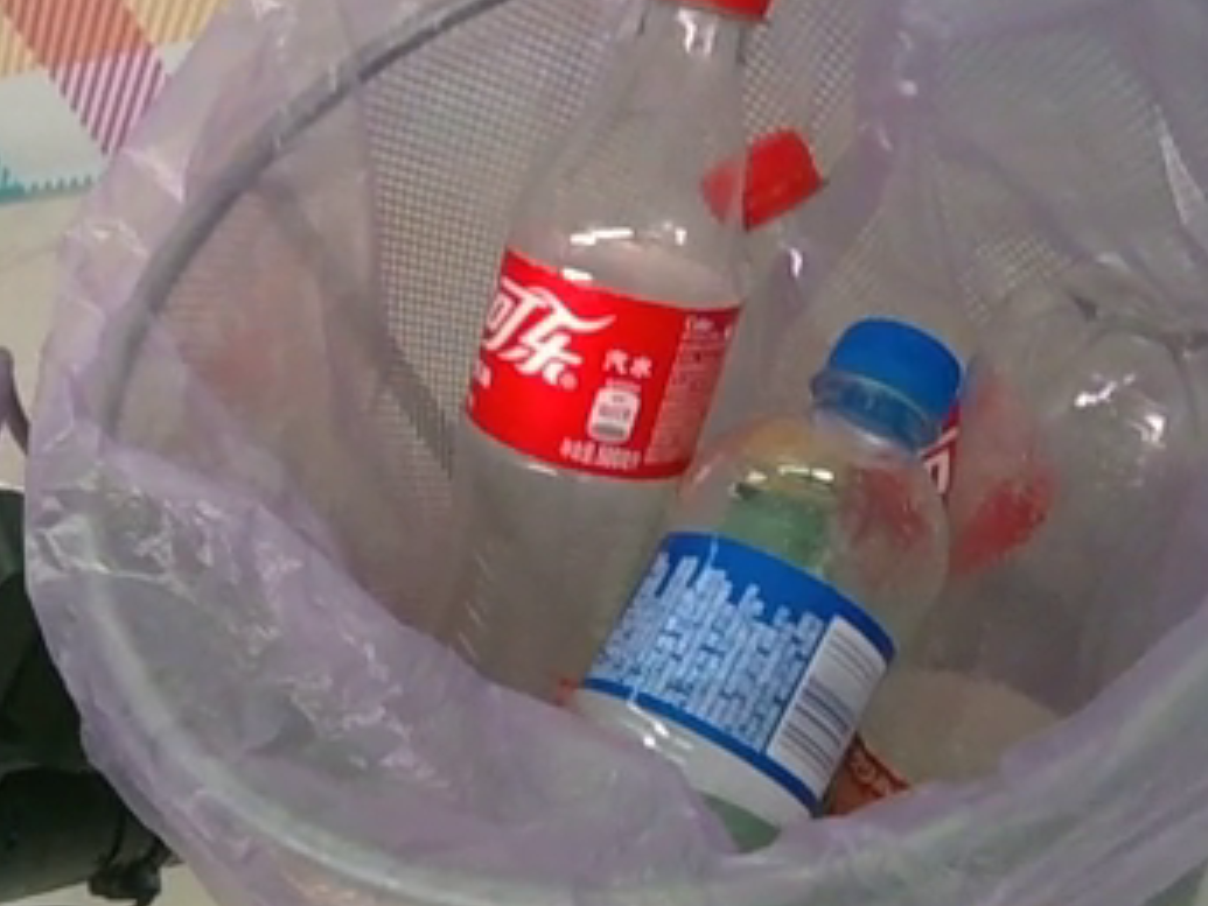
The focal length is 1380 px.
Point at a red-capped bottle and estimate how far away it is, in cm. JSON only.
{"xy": [621, 285], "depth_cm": 32.4}
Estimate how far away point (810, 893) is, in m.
0.192
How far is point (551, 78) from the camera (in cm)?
37.5
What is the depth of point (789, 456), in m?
0.308
